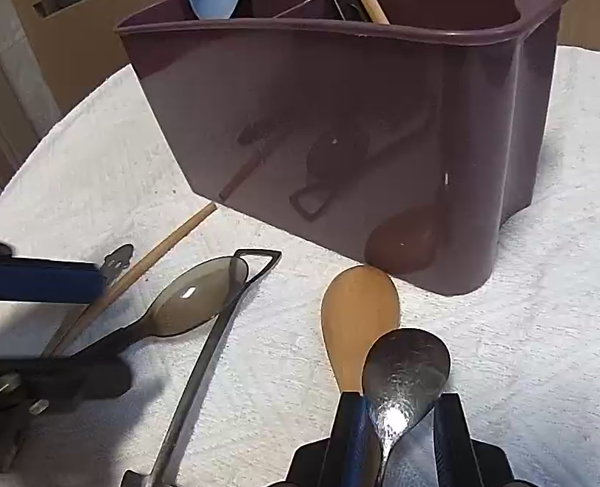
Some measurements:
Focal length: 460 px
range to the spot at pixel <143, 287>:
21.3 centimeters
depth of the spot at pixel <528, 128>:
14.4 centimeters
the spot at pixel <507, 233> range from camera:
18.0 centimeters
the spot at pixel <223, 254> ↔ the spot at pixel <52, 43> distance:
61.8 centimeters
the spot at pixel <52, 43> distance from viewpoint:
59.4 centimeters
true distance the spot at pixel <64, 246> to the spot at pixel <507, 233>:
24.9 centimeters
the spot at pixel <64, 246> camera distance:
25.9 centimeters
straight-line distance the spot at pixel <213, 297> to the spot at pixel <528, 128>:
14.0 centimeters
